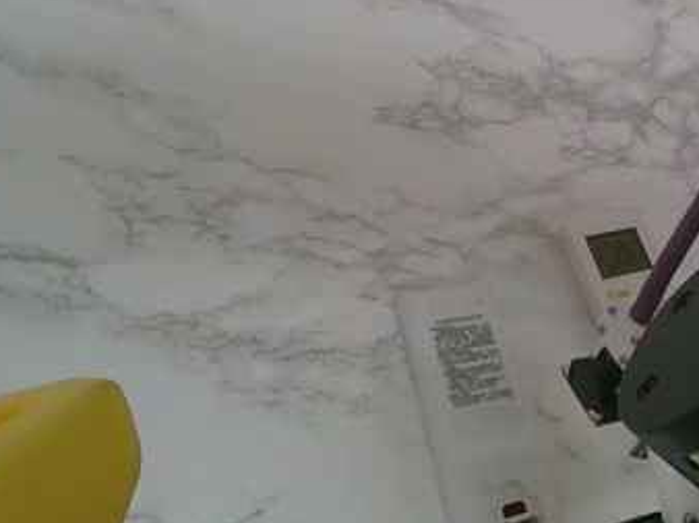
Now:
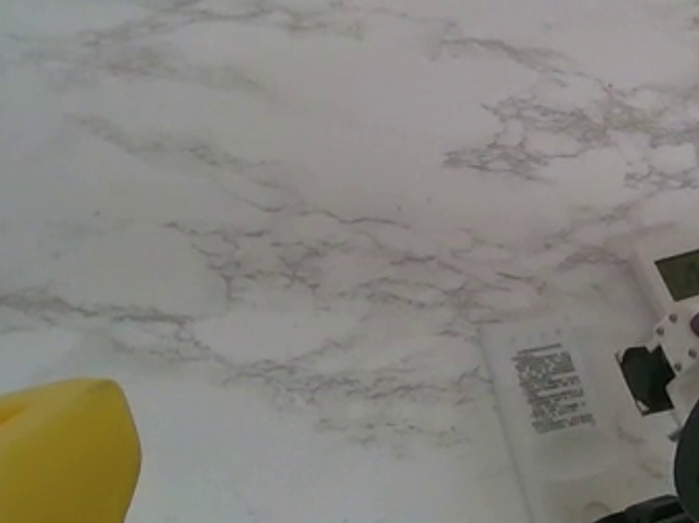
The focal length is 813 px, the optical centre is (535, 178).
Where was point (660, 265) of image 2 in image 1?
[590, 241]
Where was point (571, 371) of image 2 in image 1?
[492, 343]
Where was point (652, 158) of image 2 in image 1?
[588, 132]
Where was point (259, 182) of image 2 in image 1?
[170, 121]
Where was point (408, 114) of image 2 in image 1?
[338, 63]
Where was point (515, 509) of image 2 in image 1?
[426, 484]
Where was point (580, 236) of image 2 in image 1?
[510, 206]
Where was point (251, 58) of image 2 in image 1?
out of view
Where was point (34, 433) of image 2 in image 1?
on the gripper
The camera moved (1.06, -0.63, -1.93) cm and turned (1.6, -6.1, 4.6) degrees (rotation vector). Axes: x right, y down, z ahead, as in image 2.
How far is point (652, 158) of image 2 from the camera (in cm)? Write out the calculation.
Match in image 1: (588, 132)
Lens distortion: small
Without the rotation = (588, 132) rotated by (-1.6, 6.1, -4.6) degrees = (673, 147)
Parallax in x = 673 - 652 = 21 px
Pixels from centre = 673 - 535 = 138 px
Depth = (focal length * move right - pixels from centre * move ahead) / parallax = (813 * 1.06 - 138 * (-1.93)) / 21 = (861.78 - (-266.34)) / 21 = 1128.12 / 21 = 53.7 cm
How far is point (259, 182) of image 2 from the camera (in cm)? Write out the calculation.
Match in image 1: (170, 121)
Lens distortion: small
Without the rotation = (170, 121) rotated by (-1.6, 6.1, -4.6) degrees = (268, 170)
Parallax in y = 170 - 182 = -12 px
Pixels from centre = 170 - 178 = -8 px
Depth = (focal length * move down - pixels from centre * move ahead) / parallax = (813 * (-0.63) - (-8) * (-1.93)) / (-12) = (-512.19 - 15.44) / (-12) = -527.63 / (-12) = 44.0 cm
